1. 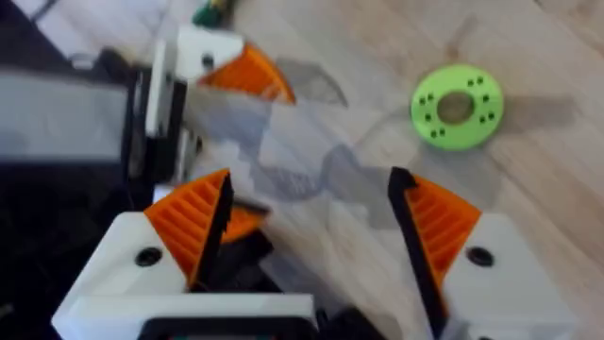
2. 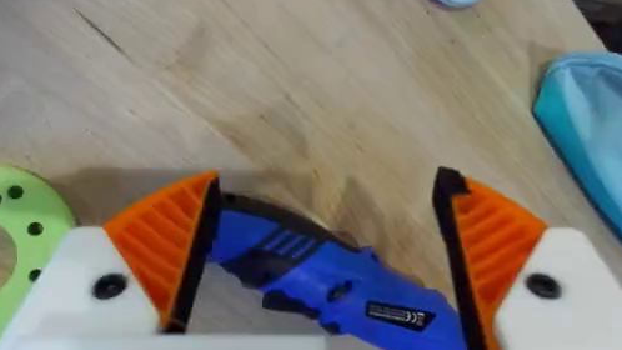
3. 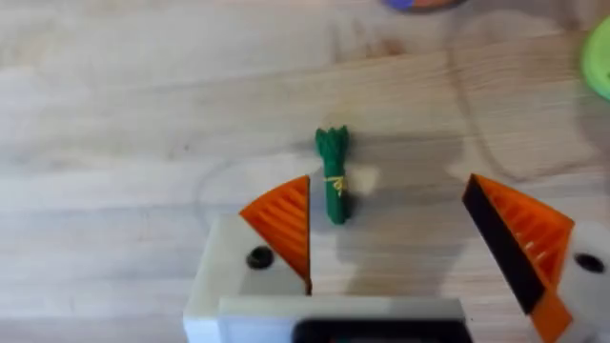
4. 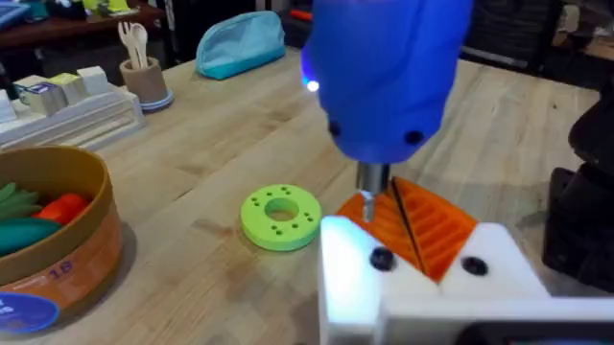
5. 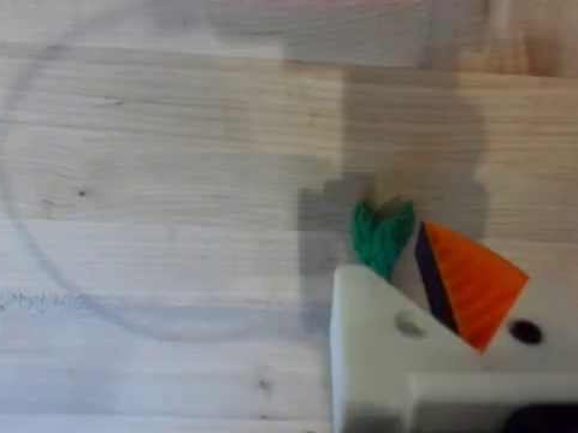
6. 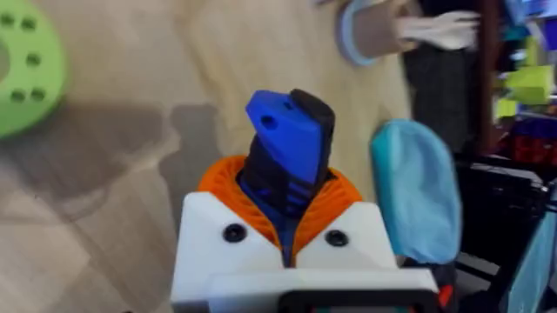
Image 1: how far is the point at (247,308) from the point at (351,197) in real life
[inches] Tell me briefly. It comes to 12.1 inches.
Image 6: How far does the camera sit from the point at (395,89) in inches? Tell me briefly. The point at (395,89) sits about 18.4 inches away.
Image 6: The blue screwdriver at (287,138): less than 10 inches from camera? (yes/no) Yes
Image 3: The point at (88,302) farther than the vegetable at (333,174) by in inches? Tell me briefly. I'd say 2.9 inches.
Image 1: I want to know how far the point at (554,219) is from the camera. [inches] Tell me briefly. The point at (554,219) sits about 14.4 inches away.
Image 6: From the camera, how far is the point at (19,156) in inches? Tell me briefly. Its depth is about 7.3 inches.
